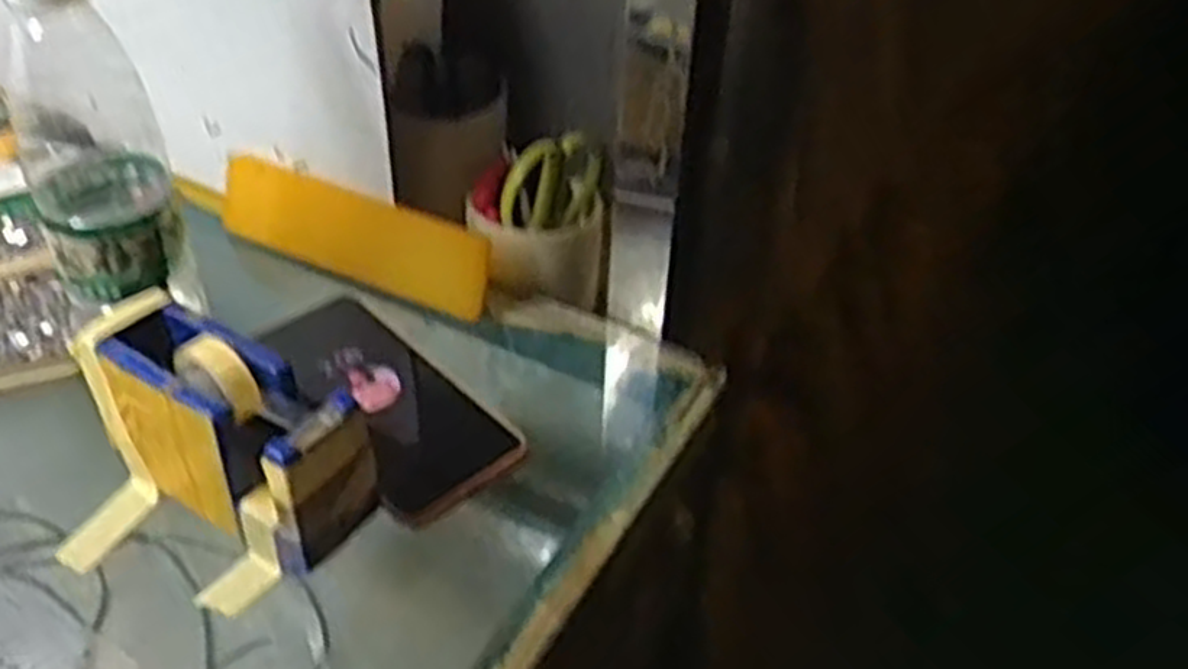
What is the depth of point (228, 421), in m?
0.446
